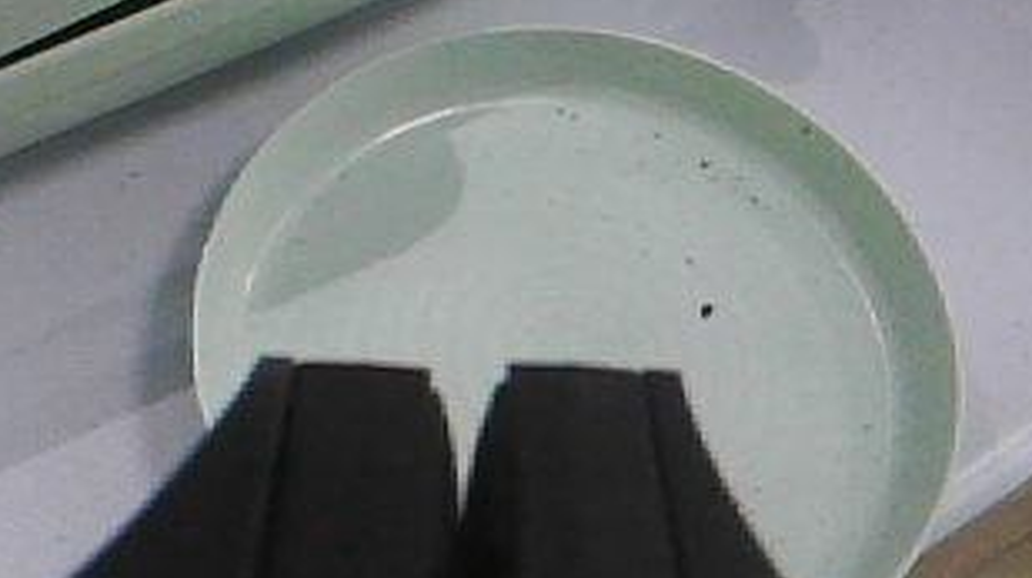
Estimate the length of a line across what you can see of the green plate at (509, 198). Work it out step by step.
Physical size ~ 18.4 cm
Edge pixels: (249, 163), (958, 414)
Apparent size = sqrt((958 - 249)**2 + (414 - 163)**2) = 752 px
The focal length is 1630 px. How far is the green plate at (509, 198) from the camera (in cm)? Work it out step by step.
Distance = focal length * physical size / apparent size = 1630 * 18.4 / 752 = 39.9 cm
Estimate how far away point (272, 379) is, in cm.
11.1
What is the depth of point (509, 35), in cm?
44.7
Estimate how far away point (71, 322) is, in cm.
40.6
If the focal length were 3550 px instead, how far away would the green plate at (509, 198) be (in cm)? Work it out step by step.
Distance = focal length * physical size / apparent size = 3550 * 18.4 / 752 = 86.9 cm
